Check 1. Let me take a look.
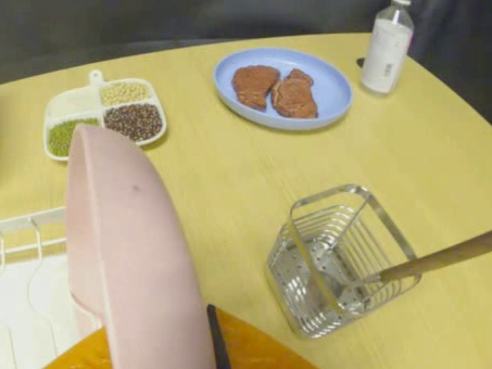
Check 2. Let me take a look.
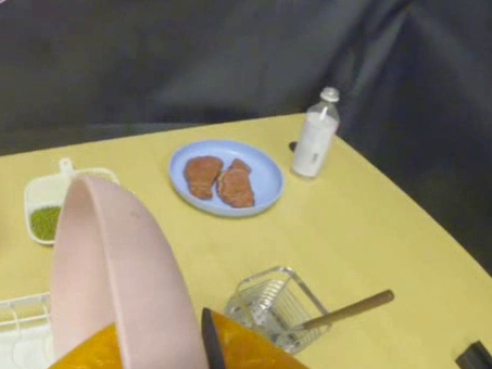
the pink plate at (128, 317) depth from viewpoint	8.6 cm
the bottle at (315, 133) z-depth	66.5 cm
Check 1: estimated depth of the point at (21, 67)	61.0 cm
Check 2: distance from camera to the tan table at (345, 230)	62.7 cm
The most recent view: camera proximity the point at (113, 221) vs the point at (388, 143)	The point at (113, 221)
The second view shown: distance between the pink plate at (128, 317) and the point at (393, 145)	132.2 cm
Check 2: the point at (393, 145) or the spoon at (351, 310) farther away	The point at (393, 145)
